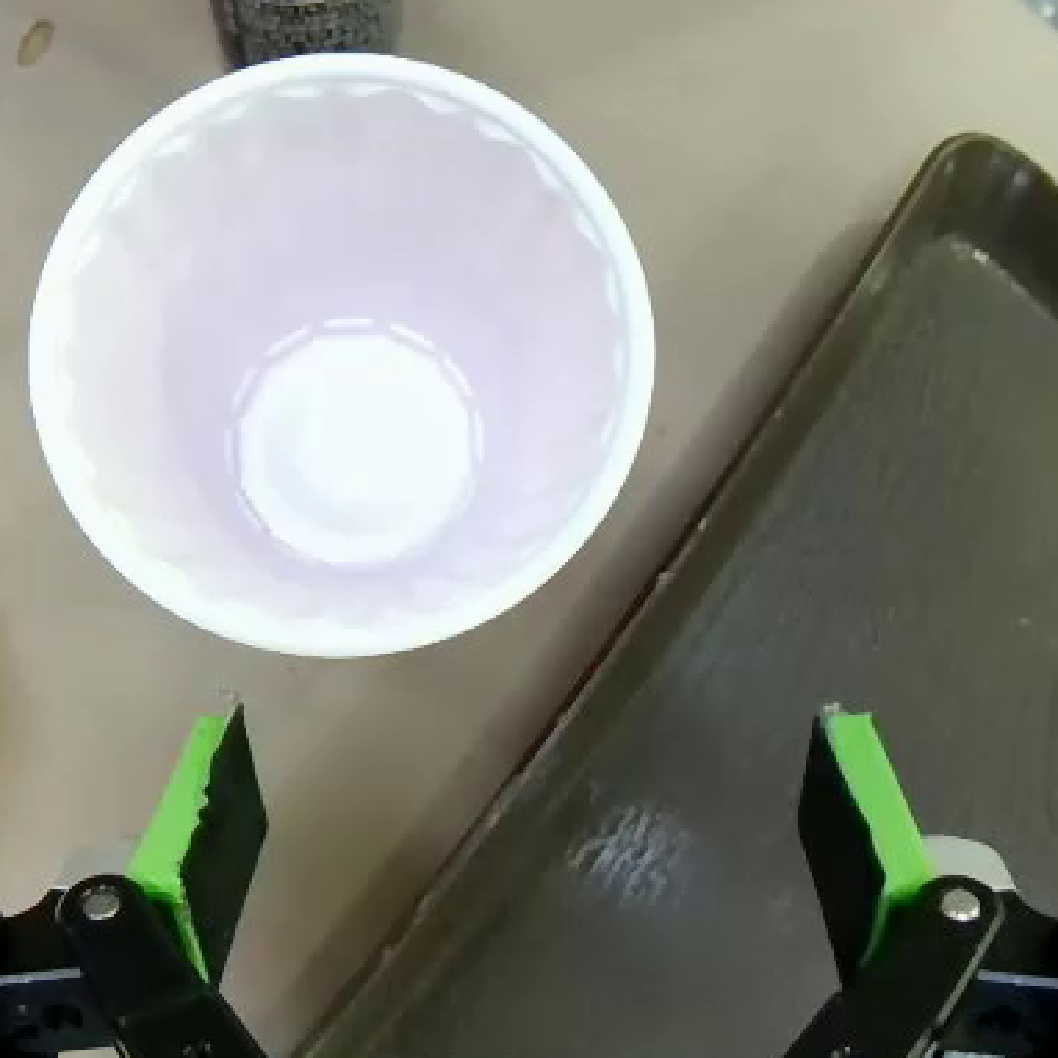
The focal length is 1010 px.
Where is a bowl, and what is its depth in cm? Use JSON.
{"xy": [344, 339], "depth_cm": 24.7}
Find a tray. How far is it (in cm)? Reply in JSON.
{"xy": [979, 538], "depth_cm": 26.9}
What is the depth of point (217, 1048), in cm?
7.2
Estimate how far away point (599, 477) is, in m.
0.15
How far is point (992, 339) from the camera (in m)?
0.28
